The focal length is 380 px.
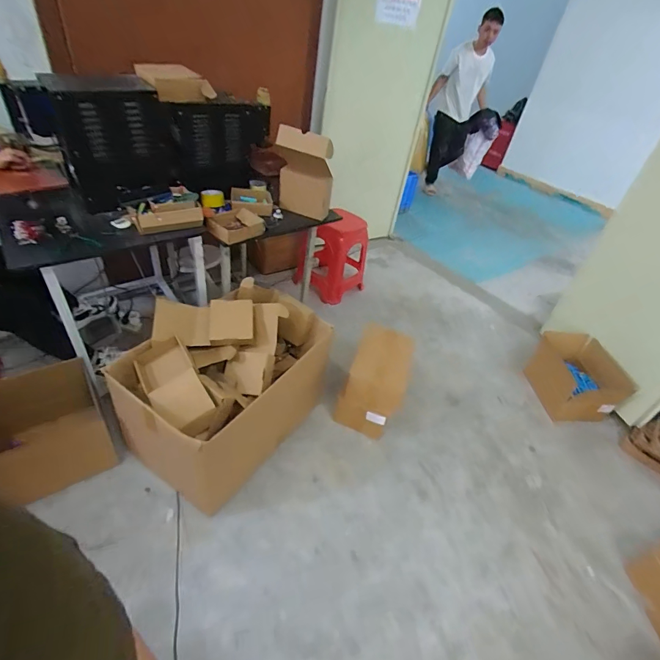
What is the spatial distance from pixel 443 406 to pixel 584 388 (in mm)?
711

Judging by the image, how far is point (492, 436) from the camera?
1753mm

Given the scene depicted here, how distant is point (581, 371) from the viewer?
1.950 metres

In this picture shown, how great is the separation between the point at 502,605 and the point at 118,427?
1479 millimetres

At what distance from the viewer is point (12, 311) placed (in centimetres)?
125.1

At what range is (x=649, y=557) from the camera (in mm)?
1334

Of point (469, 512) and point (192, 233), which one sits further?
point (469, 512)

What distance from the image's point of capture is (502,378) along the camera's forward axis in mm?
2113

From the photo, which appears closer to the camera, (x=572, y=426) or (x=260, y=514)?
(x=260, y=514)

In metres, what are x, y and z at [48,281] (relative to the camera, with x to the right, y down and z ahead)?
(-0.820, -0.142, 1.118)

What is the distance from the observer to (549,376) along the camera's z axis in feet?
6.758

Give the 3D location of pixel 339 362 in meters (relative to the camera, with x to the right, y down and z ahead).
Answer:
(0.050, 0.169, 2.020)

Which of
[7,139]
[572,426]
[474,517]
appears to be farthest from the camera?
[572,426]

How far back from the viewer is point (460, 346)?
2.281 metres

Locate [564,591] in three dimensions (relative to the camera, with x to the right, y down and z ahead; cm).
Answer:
(80.9, 90.4, 132.5)

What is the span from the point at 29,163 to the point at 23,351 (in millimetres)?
841

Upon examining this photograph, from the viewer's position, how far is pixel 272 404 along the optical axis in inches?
58.15

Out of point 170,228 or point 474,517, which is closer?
point 170,228

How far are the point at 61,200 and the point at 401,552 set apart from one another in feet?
5.359

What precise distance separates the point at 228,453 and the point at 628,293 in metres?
2.116

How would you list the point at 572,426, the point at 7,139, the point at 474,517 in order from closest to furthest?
the point at 7,139 → the point at 474,517 → the point at 572,426

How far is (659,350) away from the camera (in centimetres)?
171.4

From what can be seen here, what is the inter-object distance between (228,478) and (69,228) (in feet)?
3.350
